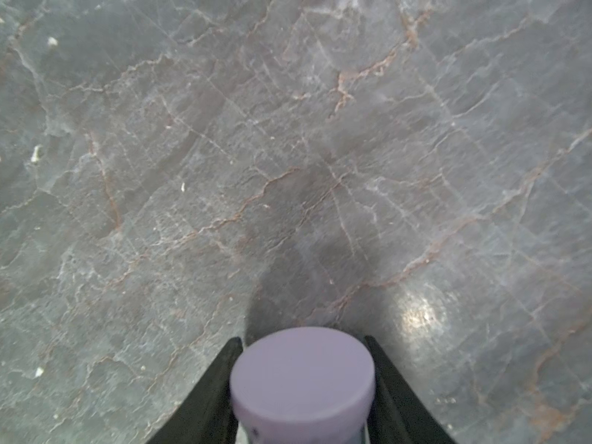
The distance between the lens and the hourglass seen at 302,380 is 0.071 meters.
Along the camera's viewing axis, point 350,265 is 0.098 meters out.
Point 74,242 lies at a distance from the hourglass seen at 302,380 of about 0.117 meters.
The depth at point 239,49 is 0.099 meters.
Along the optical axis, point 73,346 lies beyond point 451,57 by 0.033 meters.
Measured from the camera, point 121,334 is 0.115 meters away.
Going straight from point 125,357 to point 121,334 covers 0.010 meters.
